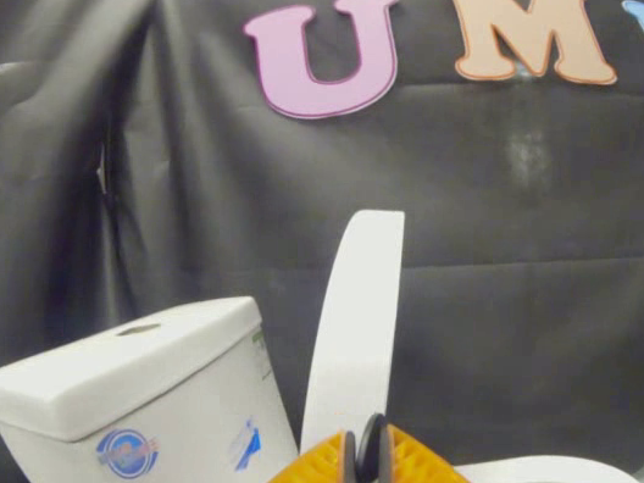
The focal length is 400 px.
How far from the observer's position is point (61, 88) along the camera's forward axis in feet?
1.783

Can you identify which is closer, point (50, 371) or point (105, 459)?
point (105, 459)

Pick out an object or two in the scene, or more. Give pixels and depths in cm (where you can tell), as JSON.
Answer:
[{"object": "tank", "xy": [149, 415], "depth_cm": 23.3}, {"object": "black cloth wall", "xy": [551, 232], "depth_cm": 64.8}, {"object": "toilet lid", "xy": [356, 317]}]

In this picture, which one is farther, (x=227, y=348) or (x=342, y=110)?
(x=342, y=110)

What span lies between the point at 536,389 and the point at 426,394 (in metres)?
0.221

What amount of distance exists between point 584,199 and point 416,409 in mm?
574

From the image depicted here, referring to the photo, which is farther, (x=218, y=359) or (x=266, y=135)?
(x=266, y=135)

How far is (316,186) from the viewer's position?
75.5 centimetres

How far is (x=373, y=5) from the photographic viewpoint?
0.697 m

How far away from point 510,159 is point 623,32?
19.82 inches

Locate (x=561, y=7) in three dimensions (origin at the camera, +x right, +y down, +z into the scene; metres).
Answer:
(0.482, -0.607, 0.603)

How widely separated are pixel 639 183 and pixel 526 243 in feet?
0.964

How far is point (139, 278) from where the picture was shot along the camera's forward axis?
643 mm

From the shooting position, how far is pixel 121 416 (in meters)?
0.207

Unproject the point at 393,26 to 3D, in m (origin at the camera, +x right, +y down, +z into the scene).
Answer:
(0.127, -0.509, 0.697)

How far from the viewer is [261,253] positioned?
0.774 metres

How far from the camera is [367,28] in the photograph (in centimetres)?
71.1

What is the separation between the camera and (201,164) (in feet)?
2.589
